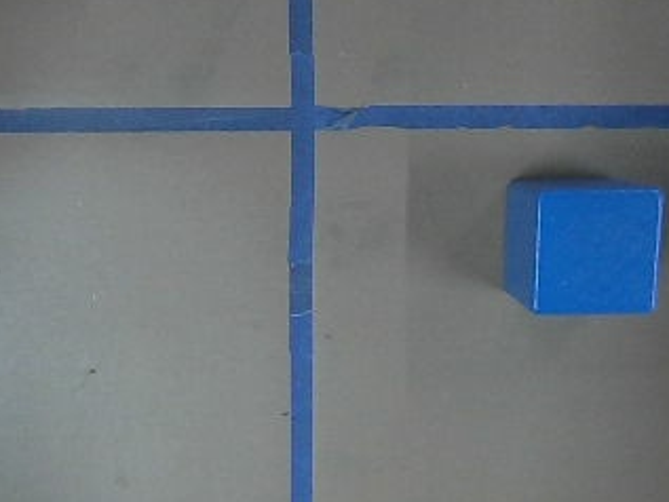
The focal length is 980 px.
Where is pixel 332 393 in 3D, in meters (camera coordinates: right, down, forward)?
(-0.001, 0.064, 0.437)

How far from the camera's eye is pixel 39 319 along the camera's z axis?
0.423 metres

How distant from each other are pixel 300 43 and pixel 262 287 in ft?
0.340

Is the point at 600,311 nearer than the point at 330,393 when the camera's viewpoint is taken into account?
Yes

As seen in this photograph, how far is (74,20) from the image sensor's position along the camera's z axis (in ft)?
1.336

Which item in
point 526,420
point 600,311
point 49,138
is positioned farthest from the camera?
point 526,420

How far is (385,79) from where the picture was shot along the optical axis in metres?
0.419

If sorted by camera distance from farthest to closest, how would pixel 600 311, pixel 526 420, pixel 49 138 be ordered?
pixel 526 420 → pixel 49 138 → pixel 600 311

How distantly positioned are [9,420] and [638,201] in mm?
280

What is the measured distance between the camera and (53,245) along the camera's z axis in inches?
16.49

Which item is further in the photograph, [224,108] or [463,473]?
[463,473]

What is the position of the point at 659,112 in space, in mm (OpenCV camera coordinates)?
(137, -58, 429)

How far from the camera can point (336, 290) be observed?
0.430m

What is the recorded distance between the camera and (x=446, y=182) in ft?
1.401

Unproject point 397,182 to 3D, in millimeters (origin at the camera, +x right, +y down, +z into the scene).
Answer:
(27, -29, 426)

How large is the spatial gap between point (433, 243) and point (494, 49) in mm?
84

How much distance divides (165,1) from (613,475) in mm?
288

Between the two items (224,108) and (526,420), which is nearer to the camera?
(224,108)

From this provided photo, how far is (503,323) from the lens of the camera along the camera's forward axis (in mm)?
437

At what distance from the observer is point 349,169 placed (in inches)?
16.67

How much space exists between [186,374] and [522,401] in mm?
151

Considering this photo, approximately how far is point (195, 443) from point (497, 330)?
5.68 inches

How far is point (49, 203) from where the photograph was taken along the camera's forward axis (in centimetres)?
41.7
